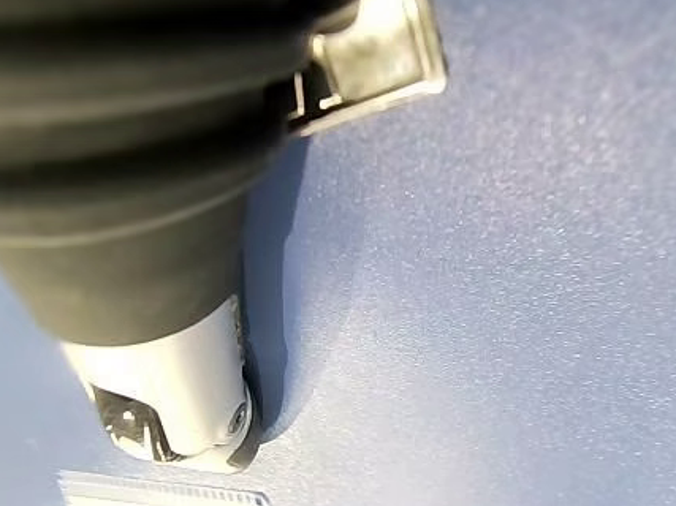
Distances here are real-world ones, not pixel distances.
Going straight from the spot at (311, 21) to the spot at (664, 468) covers 4.6 in.
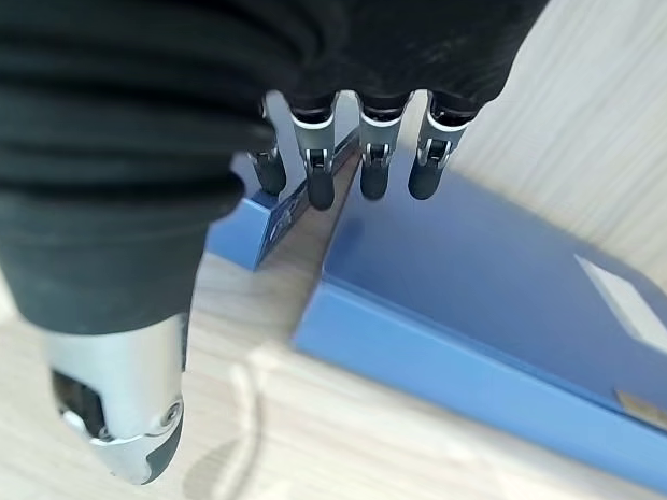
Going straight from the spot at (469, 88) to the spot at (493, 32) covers 0.7 in.
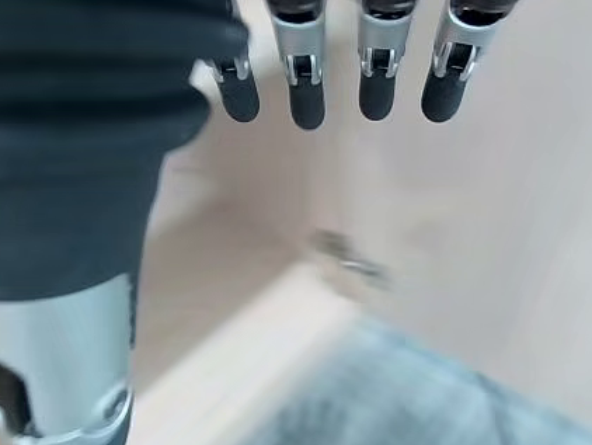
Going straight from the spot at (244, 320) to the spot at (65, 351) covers 21.2 in.
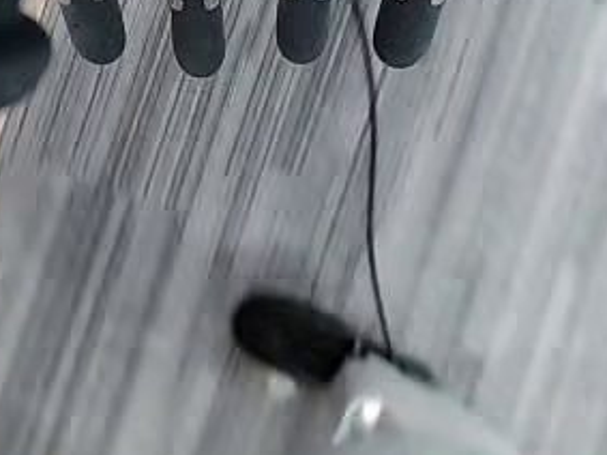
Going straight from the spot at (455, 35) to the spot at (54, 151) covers 15.0 in.
